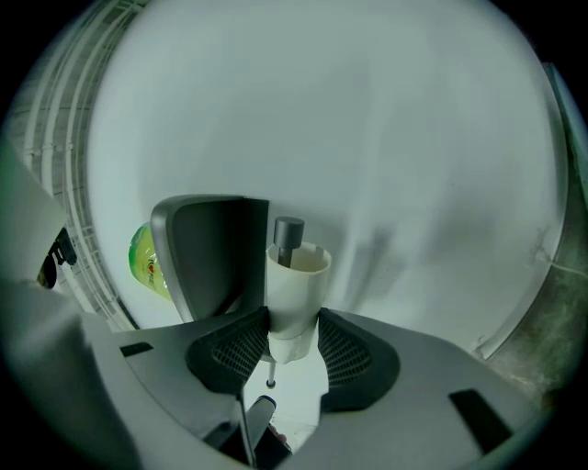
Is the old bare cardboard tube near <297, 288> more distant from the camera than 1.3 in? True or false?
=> True.
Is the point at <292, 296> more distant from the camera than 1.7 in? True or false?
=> True.
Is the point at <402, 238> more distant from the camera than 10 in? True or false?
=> False.
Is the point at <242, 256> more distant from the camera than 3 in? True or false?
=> True.
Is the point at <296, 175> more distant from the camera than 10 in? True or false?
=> False.
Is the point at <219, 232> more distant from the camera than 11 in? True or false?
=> False.
